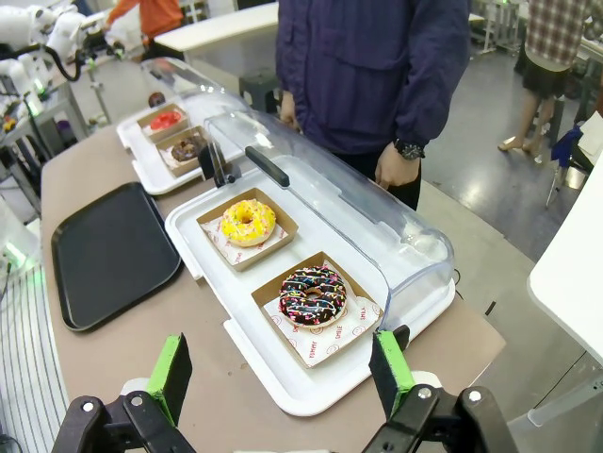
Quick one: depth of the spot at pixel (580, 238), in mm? 521 mm.
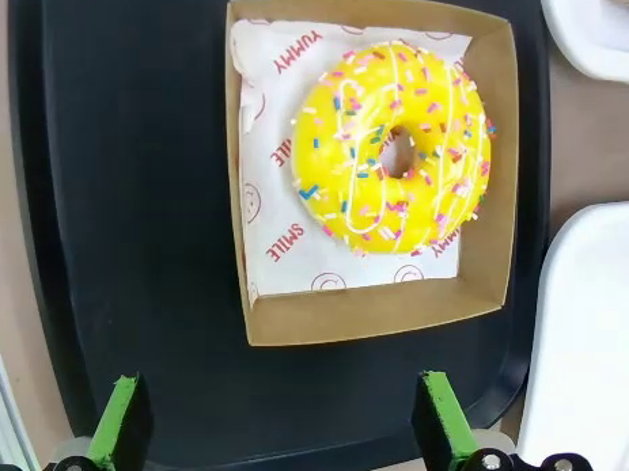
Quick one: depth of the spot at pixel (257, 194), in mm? 228 mm.
